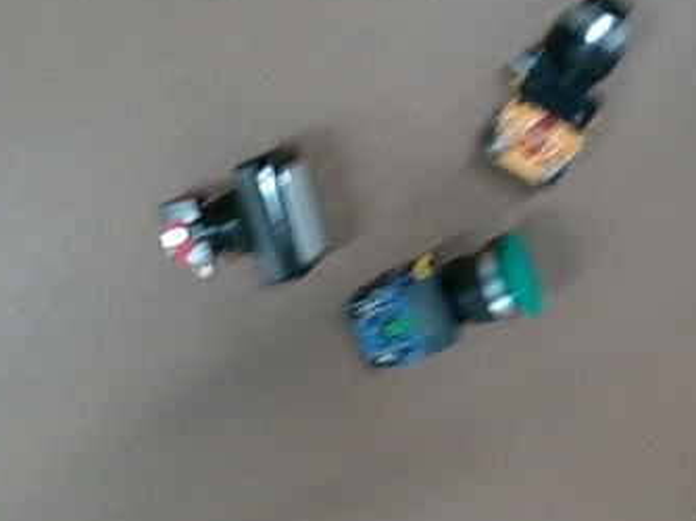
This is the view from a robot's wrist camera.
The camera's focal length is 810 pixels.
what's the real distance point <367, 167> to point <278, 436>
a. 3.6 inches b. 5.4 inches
b. 5.4 inches

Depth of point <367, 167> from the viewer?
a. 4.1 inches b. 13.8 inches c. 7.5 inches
b. 13.8 inches

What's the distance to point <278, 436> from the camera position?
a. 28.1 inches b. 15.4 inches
b. 15.4 inches

